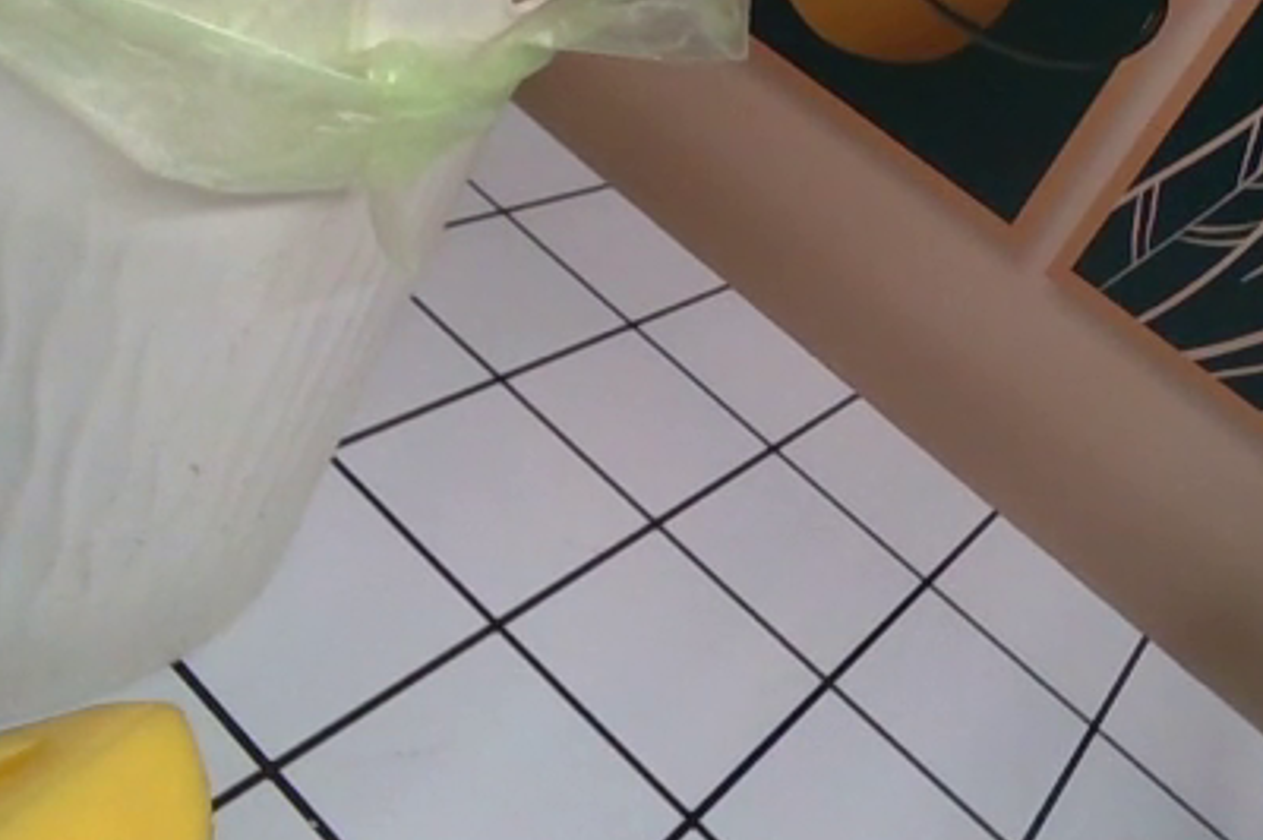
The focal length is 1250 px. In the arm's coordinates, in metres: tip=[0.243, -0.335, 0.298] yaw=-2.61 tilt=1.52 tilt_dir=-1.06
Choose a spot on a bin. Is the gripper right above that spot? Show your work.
Bin: pixel (17, 371)
Spot straight below the gripper: below the image
Gap right in the image ≈ -0.122 m
Gap up in the image ≈ 0.159 m
Image right, in the arm's axes = (cos(yaw), sin(yaw)) = (cos(-2.61), sin(-2.61)) = (-0.862, -0.507)
Image up, in the arm's axes = (-sin(yaw), cos(yaw)) = (0.507, -0.862)
Move = gap right · image right + gap up · image up = -0.122 · (-0.862, -0.507) + 0.159 · (0.507, -0.862) = (0.186, -0.075) m
New position = tip + move = (0.243, -0.335) + (0.186, -0.075) = (0.429, -0.410) m
Distance to move = √(0.186² + (-0.075)²) = 0.201 m
Lined up (within 0.02 m)? 0.201 ≥ 0.02, so no
